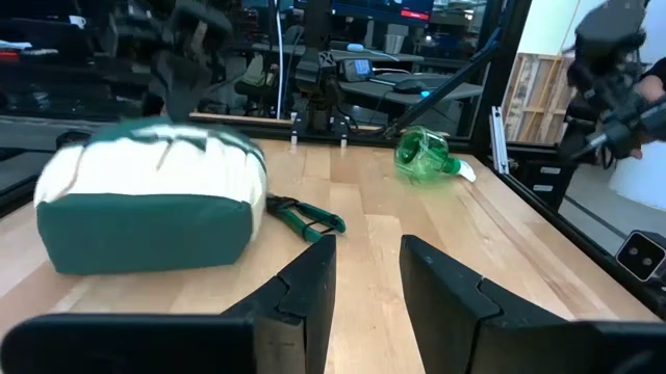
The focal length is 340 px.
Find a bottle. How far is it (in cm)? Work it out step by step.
Location: (421, 159)
Opposite edges: (434, 179), (435, 133)
Size in pixels = sqrt((435 - 434)**2 + (179 - 133)**2) = 46 px
Actual size ~ 8.3 cm
Distance = focal length * actual size / size in pixels = 340 * 8.3 / 46 = 61.3 cm
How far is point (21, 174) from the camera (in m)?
0.45
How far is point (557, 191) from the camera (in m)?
0.81
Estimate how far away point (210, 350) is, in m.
0.04
